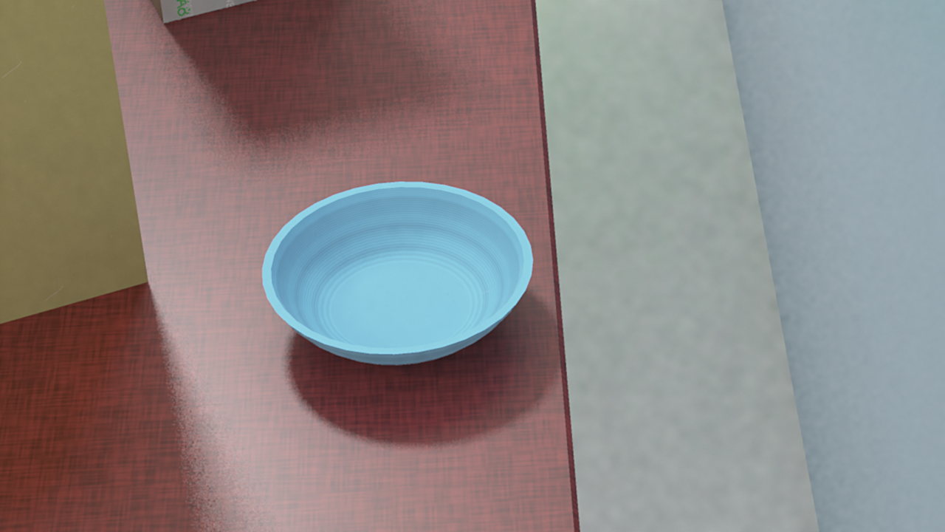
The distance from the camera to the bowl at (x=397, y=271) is 918mm.
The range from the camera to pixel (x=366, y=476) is 845mm.
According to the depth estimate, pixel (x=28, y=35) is 848mm from the camera.
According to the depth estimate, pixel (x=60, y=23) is 850mm from the camera.
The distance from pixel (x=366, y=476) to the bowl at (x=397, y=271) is 99mm.
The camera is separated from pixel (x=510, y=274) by 897mm.
